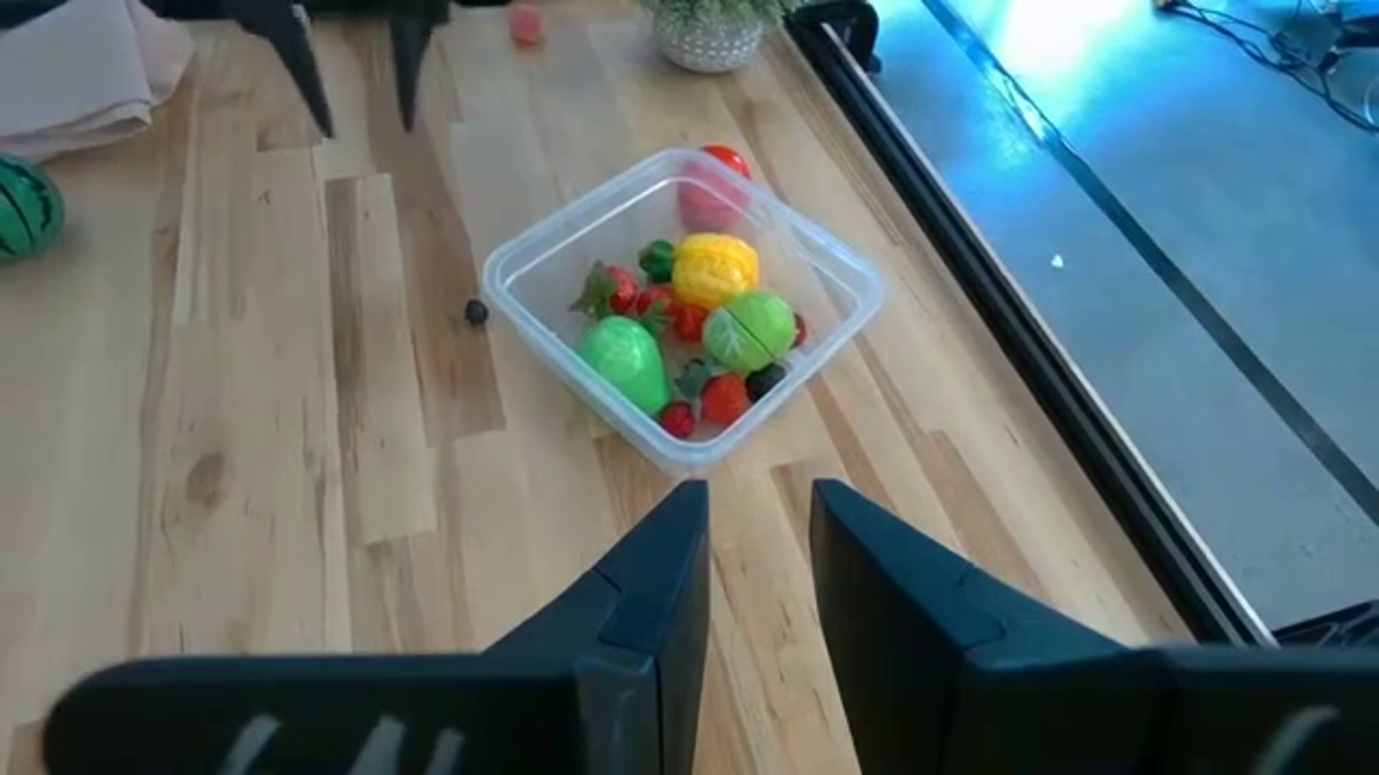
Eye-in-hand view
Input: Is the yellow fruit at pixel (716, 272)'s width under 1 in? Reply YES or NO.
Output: NO.
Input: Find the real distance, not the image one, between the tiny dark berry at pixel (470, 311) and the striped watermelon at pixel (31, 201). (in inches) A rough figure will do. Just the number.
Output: 10
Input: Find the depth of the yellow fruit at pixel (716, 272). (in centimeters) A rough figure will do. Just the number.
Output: 41
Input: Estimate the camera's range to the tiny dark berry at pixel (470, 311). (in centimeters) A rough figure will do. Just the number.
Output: 43
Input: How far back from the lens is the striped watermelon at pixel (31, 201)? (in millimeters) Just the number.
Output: 399
